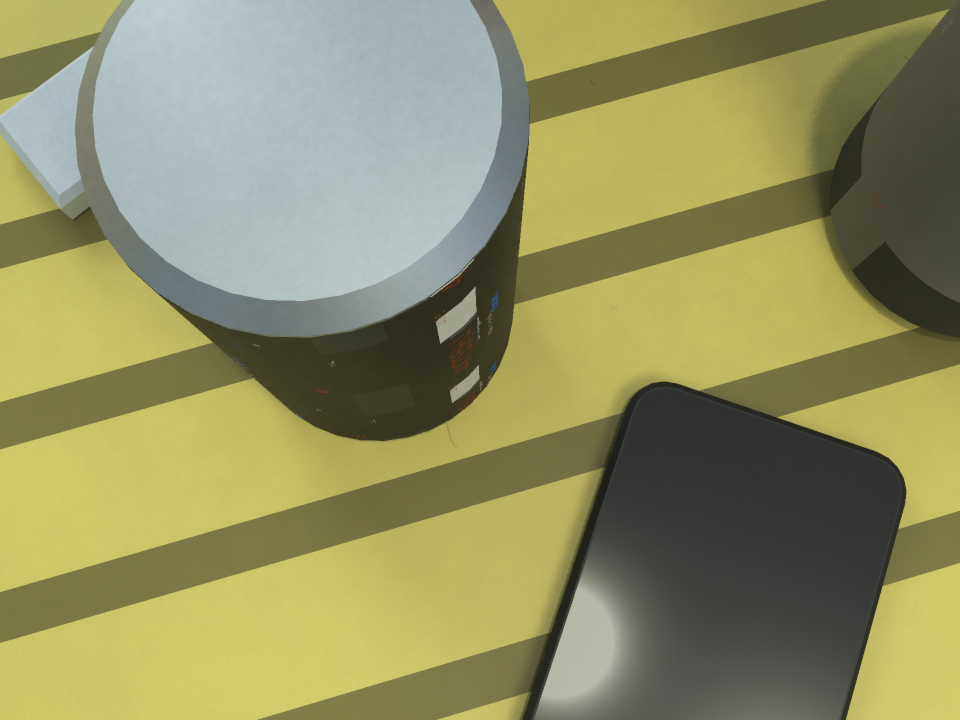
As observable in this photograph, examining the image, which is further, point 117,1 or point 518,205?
point 117,1

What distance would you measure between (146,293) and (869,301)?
0.182 meters

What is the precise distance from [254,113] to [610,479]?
5.35 inches

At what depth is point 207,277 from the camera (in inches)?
5.90

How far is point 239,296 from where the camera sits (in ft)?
0.490

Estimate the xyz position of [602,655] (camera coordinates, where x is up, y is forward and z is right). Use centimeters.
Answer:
(-6.7, 24.9, 2.8)

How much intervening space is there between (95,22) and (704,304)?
176 mm

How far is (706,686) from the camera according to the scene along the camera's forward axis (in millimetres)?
248

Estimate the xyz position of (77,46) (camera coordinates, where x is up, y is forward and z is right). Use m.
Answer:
(0.083, 0.290, -0.106)

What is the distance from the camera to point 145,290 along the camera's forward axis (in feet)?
0.905

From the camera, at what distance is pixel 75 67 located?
275 mm

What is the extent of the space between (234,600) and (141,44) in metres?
0.146

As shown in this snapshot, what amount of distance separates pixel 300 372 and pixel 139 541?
0.108m

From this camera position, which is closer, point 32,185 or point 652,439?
point 652,439

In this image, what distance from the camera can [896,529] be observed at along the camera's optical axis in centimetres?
25.6

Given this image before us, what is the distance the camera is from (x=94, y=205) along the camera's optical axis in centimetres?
15.5

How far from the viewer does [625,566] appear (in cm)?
25.3

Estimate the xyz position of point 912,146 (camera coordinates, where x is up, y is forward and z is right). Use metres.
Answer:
(0.043, 0.221, 0.087)

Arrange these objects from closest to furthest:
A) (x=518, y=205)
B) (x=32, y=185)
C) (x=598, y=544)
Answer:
(x=518, y=205) → (x=598, y=544) → (x=32, y=185)

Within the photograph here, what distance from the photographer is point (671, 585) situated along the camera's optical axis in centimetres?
25.2

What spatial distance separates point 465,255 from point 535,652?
13.4 centimetres

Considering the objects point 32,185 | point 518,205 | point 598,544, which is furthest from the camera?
point 32,185

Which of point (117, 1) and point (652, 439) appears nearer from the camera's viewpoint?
point (652, 439)
